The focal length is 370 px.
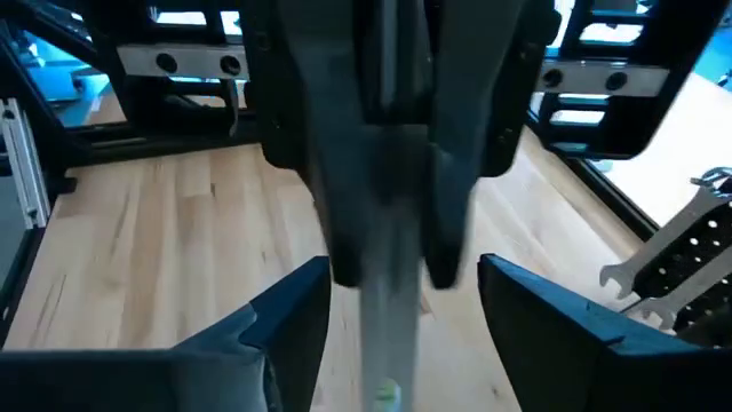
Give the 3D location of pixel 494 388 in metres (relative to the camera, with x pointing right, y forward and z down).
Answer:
(0.115, 0.347, 0.170)

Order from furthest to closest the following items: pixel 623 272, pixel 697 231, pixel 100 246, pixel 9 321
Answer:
pixel 100 246 > pixel 9 321 > pixel 623 272 > pixel 697 231

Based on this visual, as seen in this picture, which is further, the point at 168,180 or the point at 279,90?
the point at 168,180

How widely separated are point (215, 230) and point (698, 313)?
0.472 metres

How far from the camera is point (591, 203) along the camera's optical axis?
1.756ft

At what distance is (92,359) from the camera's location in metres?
0.035

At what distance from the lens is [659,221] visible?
1.686 feet

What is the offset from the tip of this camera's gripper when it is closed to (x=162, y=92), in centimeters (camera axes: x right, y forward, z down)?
(-8.4, 1.9, -5.9)

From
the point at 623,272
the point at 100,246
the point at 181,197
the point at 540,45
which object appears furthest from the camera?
the point at 181,197

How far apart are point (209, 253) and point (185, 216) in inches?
2.83

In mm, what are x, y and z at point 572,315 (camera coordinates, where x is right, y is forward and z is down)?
(37, 67, 20)

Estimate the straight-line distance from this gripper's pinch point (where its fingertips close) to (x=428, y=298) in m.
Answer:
0.314

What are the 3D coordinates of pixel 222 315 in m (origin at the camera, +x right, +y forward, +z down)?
(-0.154, 0.379, 0.110)

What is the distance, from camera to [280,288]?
8.2 cm

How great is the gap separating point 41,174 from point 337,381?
0.442 meters

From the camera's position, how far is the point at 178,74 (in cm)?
11.5

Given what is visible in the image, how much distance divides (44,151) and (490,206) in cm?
59.4

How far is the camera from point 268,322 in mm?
67

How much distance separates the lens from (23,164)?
433mm

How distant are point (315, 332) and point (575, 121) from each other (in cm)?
11.7

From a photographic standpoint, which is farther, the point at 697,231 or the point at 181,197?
the point at 181,197

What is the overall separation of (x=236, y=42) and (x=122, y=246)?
0.414 m

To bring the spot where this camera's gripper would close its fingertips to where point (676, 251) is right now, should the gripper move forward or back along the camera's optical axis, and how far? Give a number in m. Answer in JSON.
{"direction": "forward", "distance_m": 0.159}

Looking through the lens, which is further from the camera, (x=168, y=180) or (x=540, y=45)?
(x=168, y=180)

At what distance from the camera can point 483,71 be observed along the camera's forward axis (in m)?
0.081

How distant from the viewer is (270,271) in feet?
1.372

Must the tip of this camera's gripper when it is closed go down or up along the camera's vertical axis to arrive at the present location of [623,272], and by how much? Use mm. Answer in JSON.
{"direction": "down", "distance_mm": 36}
